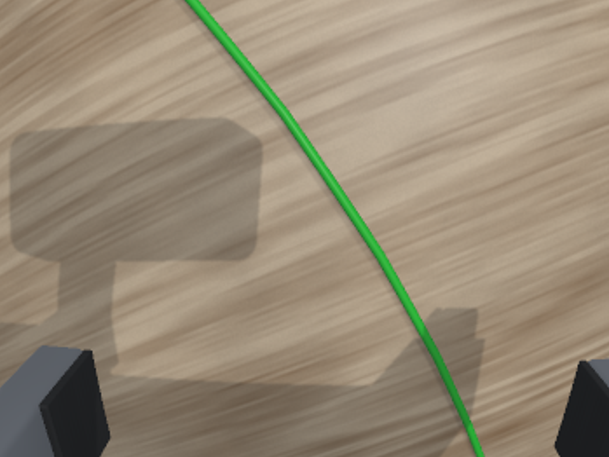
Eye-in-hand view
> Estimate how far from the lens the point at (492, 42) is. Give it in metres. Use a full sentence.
The distance from the camera to the point at (492, 42) is 0.151 metres.
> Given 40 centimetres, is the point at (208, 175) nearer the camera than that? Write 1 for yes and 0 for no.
1
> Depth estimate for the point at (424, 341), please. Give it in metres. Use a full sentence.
The camera sees the point at (424, 341) at a depth of 0.175 metres.
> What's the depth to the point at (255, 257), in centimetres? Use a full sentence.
Seen from the camera, the point at (255, 257) lies at a depth of 17.1 centimetres.
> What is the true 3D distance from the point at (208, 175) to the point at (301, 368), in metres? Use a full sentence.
The real-world distance between the point at (208, 175) and the point at (301, 368) is approximately 0.077 metres.
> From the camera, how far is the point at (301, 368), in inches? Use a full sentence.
The point at (301, 368) has a depth from the camera of 7.2 inches.
